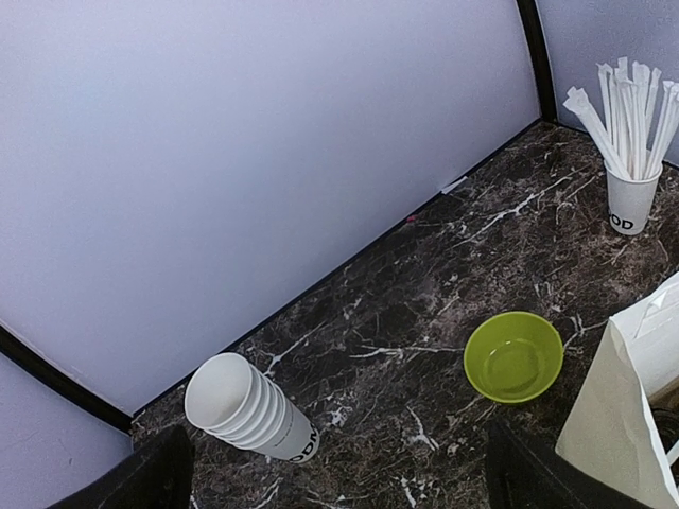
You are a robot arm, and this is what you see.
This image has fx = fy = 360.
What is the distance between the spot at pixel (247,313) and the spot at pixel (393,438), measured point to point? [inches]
14.3 inches

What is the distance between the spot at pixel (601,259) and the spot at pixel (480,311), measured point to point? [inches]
7.8 inches

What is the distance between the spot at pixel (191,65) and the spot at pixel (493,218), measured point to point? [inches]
20.7 inches

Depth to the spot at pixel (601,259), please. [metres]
0.418 metres

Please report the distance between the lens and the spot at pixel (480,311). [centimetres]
46.6 centimetres

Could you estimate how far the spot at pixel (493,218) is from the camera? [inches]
22.4 inches

